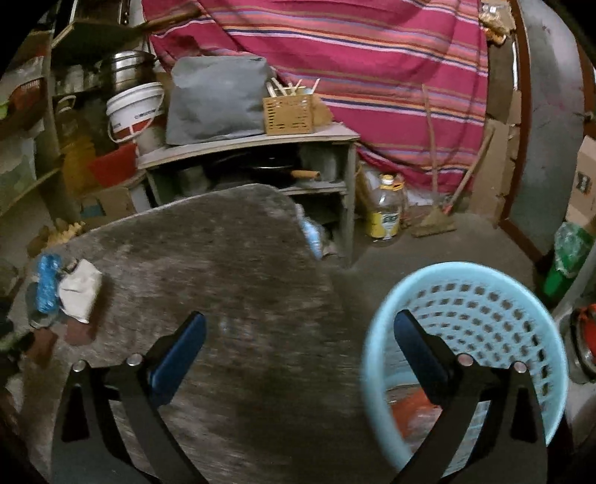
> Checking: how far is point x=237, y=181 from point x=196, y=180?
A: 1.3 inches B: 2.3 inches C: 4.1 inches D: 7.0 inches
D
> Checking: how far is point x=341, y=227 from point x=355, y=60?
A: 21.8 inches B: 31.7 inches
B
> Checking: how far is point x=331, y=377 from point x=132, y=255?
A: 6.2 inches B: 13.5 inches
B
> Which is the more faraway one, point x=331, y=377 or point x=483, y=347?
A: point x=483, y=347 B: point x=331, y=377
A
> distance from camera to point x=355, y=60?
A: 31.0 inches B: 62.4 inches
A
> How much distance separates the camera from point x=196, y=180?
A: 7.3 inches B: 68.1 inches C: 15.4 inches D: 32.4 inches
D
